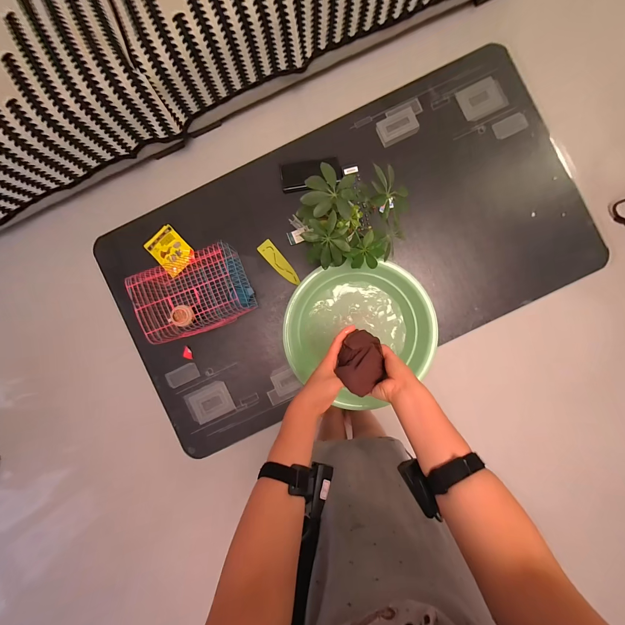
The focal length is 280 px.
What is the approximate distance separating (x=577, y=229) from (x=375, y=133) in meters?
0.601

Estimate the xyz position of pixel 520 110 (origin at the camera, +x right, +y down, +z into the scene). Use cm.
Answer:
(56.1, -54.4, 74.1)

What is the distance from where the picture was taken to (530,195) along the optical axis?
74.5 cm

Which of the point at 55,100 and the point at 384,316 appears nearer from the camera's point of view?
the point at 384,316

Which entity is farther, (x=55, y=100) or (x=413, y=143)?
(x=55, y=100)

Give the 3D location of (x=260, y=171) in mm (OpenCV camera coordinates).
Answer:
(-147, -400, 780)

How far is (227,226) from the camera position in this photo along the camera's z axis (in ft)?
2.767

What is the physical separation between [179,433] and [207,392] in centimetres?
13.8

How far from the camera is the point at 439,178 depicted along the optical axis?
0.766 meters

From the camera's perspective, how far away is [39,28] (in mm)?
820

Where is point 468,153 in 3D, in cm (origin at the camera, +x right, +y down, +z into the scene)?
(43.0, -43.5, 75.5)

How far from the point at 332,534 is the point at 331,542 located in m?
0.015

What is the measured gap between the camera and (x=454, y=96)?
75.9 cm

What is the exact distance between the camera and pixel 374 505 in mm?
468

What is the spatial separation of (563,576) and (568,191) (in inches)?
34.08

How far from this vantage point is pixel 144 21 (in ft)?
2.703

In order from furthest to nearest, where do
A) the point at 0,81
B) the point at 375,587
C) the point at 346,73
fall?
the point at 346,73 → the point at 0,81 → the point at 375,587

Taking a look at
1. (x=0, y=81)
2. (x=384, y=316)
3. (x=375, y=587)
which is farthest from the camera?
(x=0, y=81)

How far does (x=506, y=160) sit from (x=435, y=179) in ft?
0.633

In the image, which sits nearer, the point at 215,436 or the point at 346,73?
the point at 215,436

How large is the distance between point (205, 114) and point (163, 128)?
0.597ft

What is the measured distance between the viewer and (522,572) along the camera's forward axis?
0.873 feet

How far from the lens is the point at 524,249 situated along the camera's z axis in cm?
75.4
